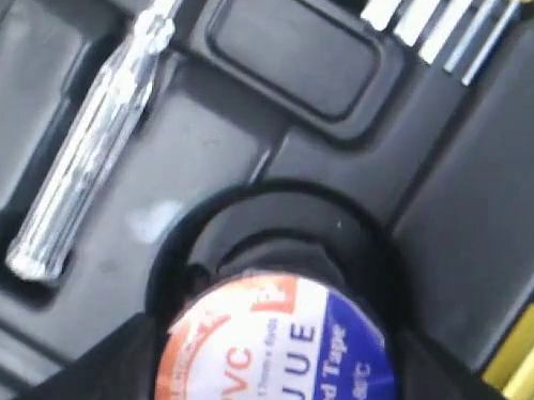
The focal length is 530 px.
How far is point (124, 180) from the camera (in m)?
0.130
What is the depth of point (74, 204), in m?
0.130
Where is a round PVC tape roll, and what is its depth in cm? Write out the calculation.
Location: (276, 383)
Edge pixels: (155, 389), (395, 389)
Size in the image = 395 - 155 = 240 px
Real size ≈ 4.8 cm
Depth = focal length · real size / size in the image = 530 · 4.8 / 240 = 10.6 cm
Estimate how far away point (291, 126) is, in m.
0.134
